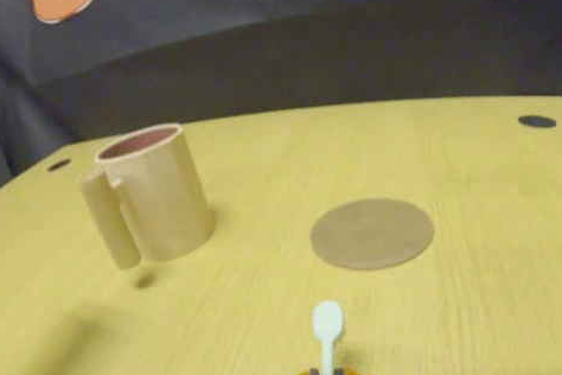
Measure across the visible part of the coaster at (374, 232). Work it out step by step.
True size ≈ 9.4 cm
Edges: (311, 234), (433, 234)
Size in pixels = 433 - 311 = 122 px
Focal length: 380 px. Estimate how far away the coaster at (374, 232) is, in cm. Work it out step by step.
Distance = focal length × true size / size in pixels = 380 × 9.4 / 122 = 29.3 cm
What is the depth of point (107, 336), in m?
0.22
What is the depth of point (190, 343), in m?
0.21
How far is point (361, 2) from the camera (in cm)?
51.8
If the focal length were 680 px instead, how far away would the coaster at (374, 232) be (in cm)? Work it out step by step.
Distance = focal length × true size / size in pixels = 680 × 9.4 / 122 = 52.4 cm
